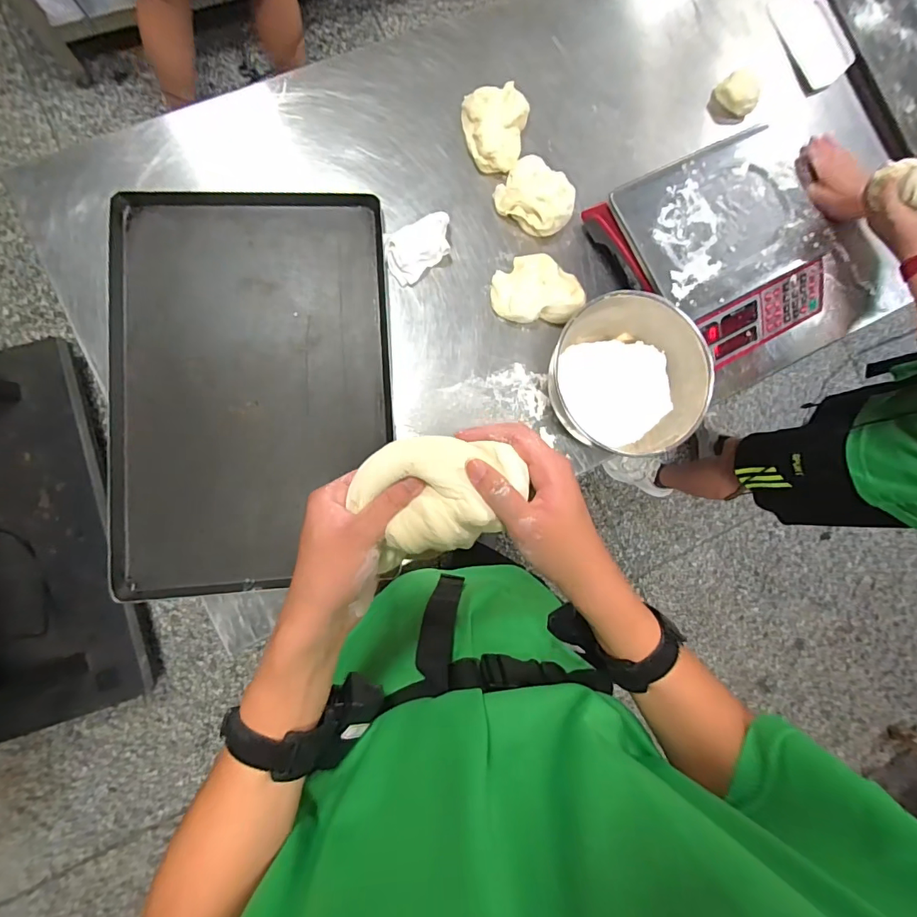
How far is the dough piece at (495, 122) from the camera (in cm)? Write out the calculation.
Opposite edges: (495, 86), (495, 174)
Physical size: about 14.5 cm
Apparent size = 174 - 86 = 88 px
Focal length: about 450 px
Distance = focal length * physical size / apparent size = 450 * 14.5 / 88 = 74.1 cm
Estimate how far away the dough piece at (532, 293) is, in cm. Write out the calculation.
Opposite edges: (489, 293), (585, 294)
Physical size: about 15.5 cm
Apparent size = sqrt((585 - 489)^2 + (294 - 293)^2) = 96 px
Distance = focal length * physical size / apparent size = 450 * 15.5 / 96 = 72.7 cm
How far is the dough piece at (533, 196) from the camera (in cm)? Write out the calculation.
Opposite edges: (506, 176), (570, 220)
Physical size: about 12.5 cm
Apparent size = sqrt((570 - 506)^2 + (220 - 176)^2) = 78 px
Distance = focal length * physical size / apparent size = 450 * 12.5 / 78 = 72.1 cm
